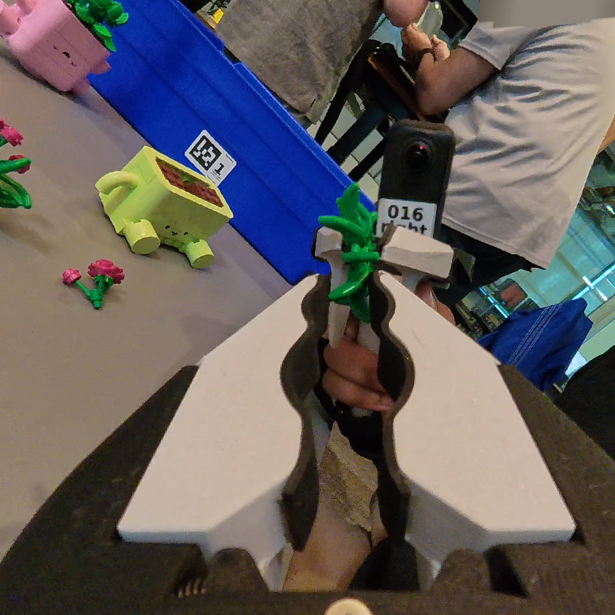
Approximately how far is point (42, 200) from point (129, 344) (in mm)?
93

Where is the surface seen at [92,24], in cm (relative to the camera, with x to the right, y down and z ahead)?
(-14.7, -19.6, 34.0)

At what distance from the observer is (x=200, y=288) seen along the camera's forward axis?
300 mm

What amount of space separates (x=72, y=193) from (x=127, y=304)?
8.5 cm

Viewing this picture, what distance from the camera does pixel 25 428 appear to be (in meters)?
0.148

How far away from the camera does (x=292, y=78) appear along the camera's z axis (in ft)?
3.711

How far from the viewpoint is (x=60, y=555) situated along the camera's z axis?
6.4 centimetres

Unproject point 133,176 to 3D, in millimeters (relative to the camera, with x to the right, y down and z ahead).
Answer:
(-94, -72, 265)

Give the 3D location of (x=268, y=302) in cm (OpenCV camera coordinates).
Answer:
(-2.9, -0.4, 36.8)

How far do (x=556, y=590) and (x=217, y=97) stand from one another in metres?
0.425

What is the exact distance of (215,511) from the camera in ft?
0.220

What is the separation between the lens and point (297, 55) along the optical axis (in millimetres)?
1107

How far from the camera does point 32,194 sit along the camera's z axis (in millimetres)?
242

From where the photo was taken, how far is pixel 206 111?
41.1 centimetres

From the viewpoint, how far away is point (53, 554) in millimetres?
64
